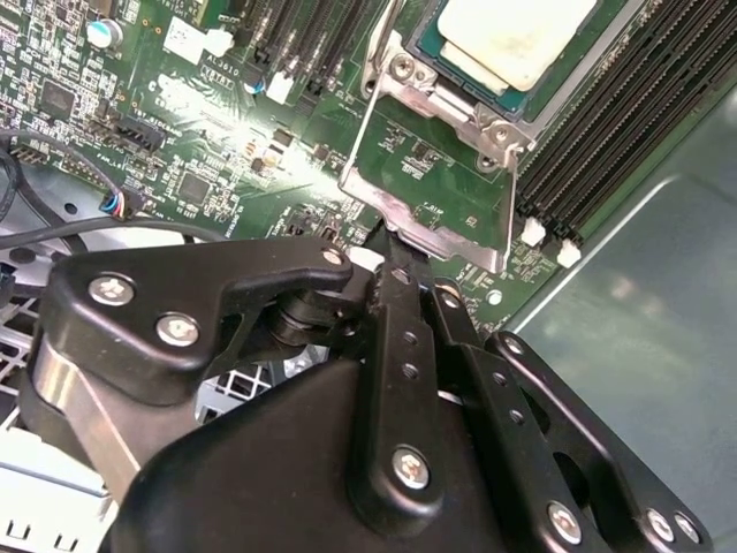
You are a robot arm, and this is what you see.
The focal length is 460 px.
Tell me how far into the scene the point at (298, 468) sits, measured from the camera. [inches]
2.4 in
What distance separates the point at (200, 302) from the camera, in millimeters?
77 mm
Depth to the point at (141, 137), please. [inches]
7.0 in
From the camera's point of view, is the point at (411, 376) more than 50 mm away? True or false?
true
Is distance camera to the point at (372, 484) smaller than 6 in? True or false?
true
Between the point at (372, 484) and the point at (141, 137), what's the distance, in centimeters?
17.0 cm
